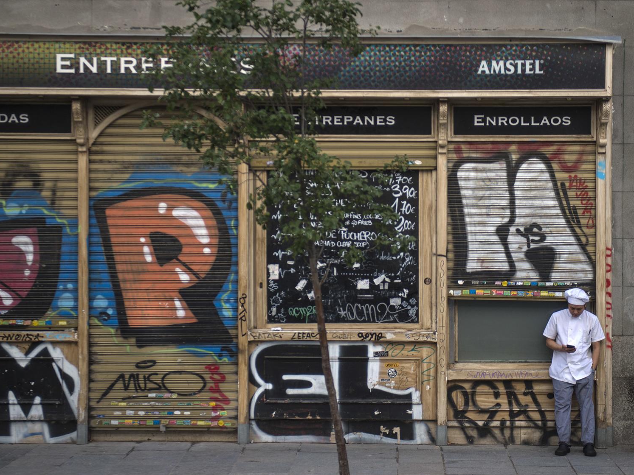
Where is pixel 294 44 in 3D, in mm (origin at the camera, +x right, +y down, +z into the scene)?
(-228, -1932, 9265)

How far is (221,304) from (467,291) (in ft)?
8.35

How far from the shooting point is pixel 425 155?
9.44m

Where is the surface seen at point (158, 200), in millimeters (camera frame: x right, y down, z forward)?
(-1638, -379, 9601)

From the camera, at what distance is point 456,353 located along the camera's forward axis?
950cm

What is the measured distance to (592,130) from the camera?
9.32 m

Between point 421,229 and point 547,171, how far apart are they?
1.42 m

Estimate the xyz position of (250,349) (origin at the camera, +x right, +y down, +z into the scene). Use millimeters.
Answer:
(-681, 1153, 9500)

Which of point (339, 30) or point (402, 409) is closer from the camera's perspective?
point (339, 30)

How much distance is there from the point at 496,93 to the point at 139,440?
16.7 feet

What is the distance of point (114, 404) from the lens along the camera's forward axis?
31.4ft

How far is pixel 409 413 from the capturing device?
937 cm

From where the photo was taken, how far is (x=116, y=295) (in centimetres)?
962

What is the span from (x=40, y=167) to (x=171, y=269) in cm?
174

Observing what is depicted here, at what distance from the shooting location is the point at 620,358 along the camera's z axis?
9239 mm

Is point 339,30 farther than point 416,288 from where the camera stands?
No

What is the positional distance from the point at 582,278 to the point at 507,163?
1418mm

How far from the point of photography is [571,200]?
9327mm

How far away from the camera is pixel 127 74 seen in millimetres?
9368

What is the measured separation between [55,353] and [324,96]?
382 cm
